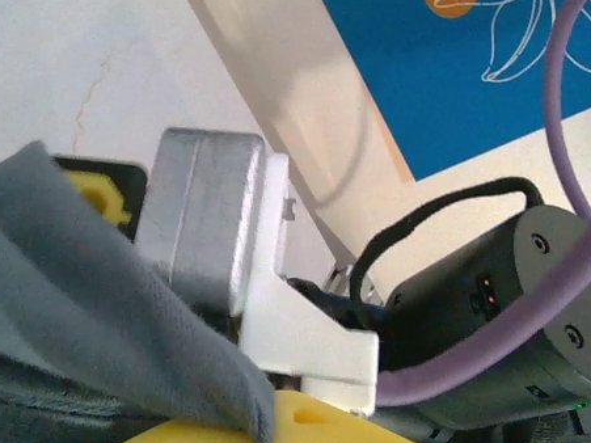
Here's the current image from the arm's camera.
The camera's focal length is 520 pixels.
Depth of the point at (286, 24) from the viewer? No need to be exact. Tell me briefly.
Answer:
About 0.65 metres from the camera.
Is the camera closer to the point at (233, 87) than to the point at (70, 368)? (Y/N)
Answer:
N
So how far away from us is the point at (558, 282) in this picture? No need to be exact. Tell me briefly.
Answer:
It's about 0.12 metres away.
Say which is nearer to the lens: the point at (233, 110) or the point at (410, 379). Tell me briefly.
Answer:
The point at (410, 379) is closer to the camera.
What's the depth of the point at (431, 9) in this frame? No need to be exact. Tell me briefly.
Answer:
It's about 0.60 metres away.
